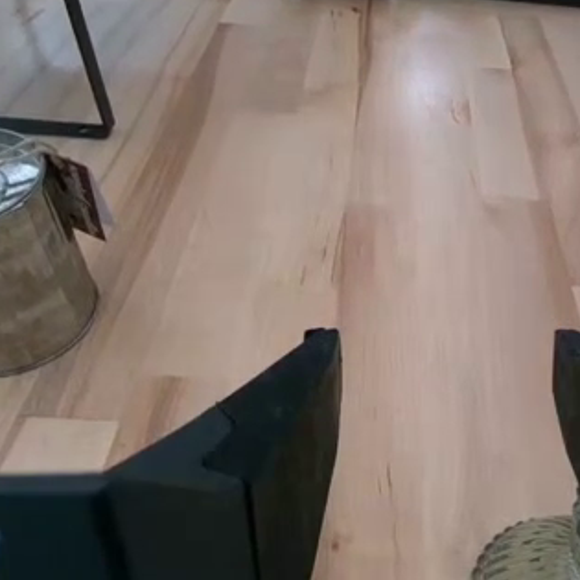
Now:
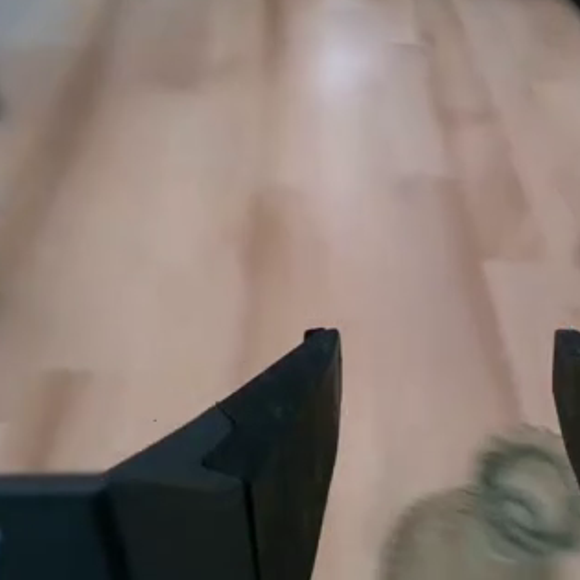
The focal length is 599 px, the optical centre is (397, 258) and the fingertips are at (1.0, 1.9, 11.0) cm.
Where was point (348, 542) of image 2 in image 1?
[434, 569]
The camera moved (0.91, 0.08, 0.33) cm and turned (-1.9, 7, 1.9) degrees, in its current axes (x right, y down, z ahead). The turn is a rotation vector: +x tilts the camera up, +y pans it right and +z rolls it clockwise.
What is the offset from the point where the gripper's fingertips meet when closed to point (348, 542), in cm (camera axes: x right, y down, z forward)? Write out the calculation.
Match in image 1: (434, 569)
Lens distortion: small
Corrected for the turn = (434, 569) rotated by (1.9, -7, -1.9) degrees = (371, 544)
Disparity in x = 371 - 348 = 23 px
Pixels from centre = 371 - 397 = -26 px
Depth = (focal length * move right - pixels from centre * move ahead) / disparity = (599 * 0.91 - (-26) * 0.33) / 23 = (545.09 - (-8.58)) / 23 = 553.67 / 23 = 24.1 cm
Right of the camera = (x - centre x) * depth / focal length = (348 - 397) * 24.1 / 599 = -2.0 cm
Down from the camera = (y - centre y) * depth / focal length = (542 - 258) * 24.1 / 599 = 11.4 cm
Offset = (right, down, depth) - fingertips = (-2.0, 11.4, 24.1) - (1.0, 1.9, 11.0) = (-3.0, 9.5, 13.1) cm
Between the fingers? no
